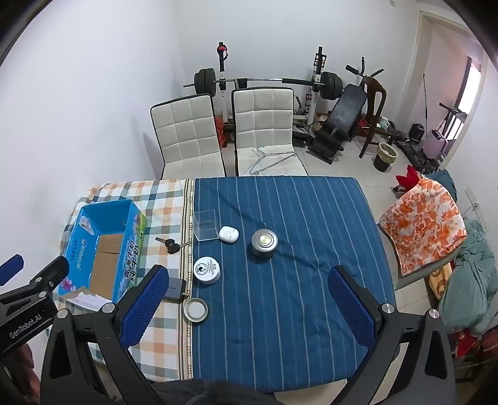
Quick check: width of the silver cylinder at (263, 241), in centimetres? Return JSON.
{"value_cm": 6.6}
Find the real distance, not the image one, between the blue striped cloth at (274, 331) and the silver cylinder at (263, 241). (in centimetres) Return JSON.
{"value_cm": 22.9}
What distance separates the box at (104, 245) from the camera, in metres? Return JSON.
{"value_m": 0.508}
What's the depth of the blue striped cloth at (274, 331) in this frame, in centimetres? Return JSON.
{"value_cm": 39.1}
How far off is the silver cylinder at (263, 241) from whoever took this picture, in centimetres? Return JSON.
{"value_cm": 47.8}
